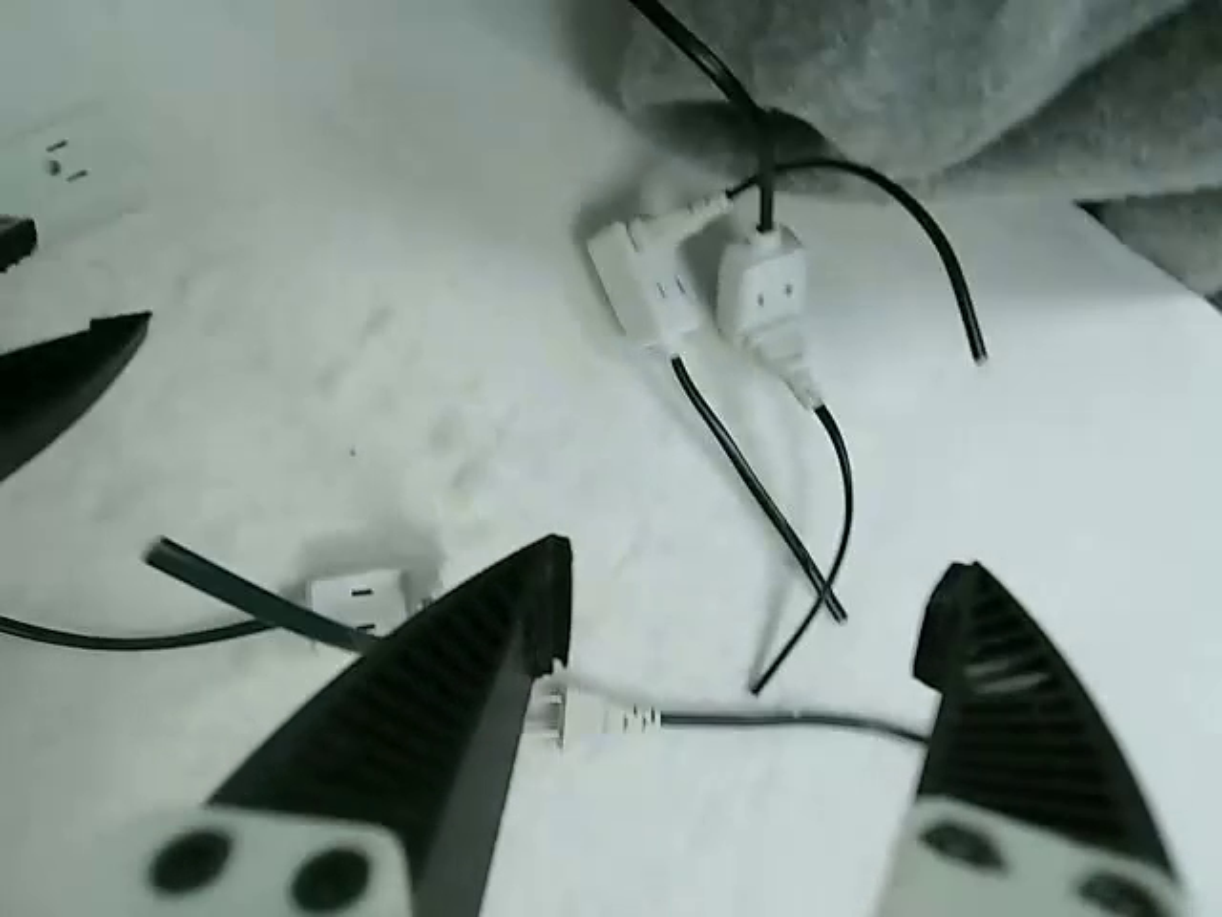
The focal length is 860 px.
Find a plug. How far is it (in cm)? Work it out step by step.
Position in the image: (760, 277)
Edge pixels: (719, 327), (802, 318)
Apparent size = √((802 - 719)² + (327 - 318)²) = 83 px
Real size ≈ 3.4 cm
Depth = focal length × real size / apparent size = 860 × 3.4 / 83 = 35.2 cm
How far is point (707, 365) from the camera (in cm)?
36.6
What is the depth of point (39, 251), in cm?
31.6
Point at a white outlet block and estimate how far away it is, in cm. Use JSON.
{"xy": [69, 170], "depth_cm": 33.1}
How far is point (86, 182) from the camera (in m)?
0.332
